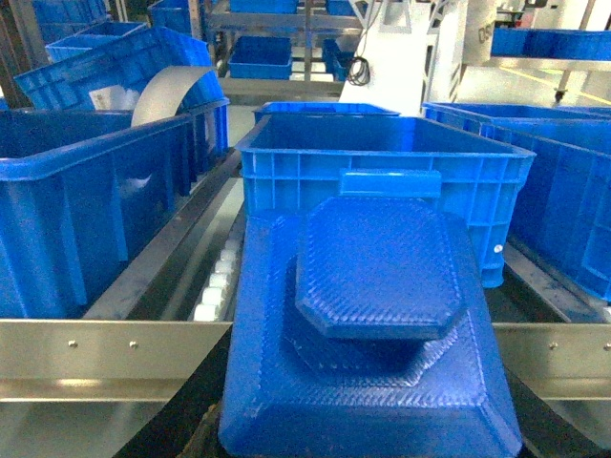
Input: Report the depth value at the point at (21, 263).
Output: roughly 0.337 m
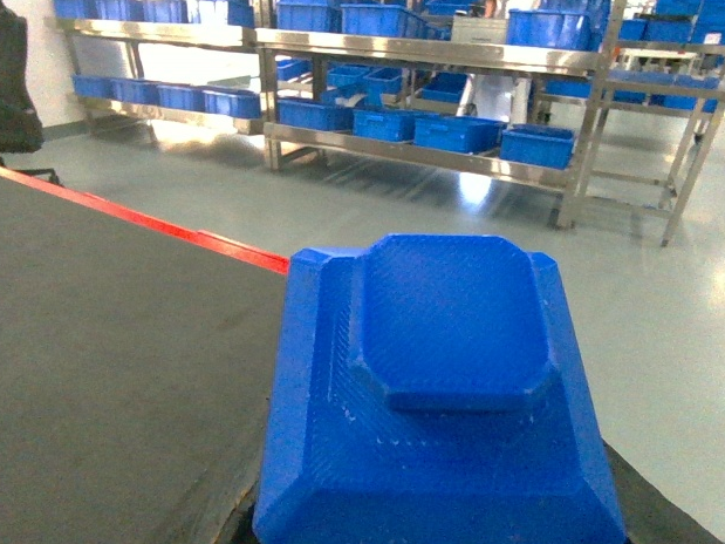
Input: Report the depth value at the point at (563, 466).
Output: roughly 0.060 m
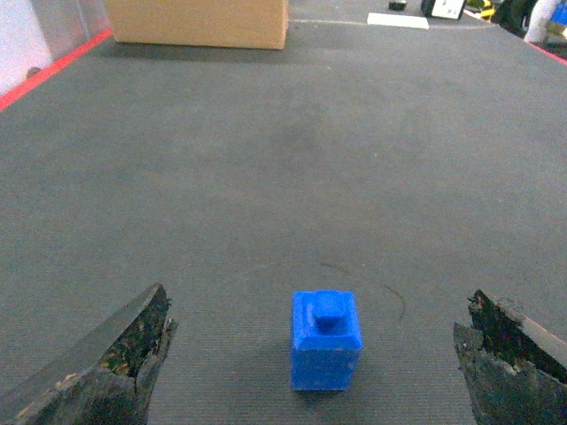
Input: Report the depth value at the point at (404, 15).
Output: roughly 1.348 m
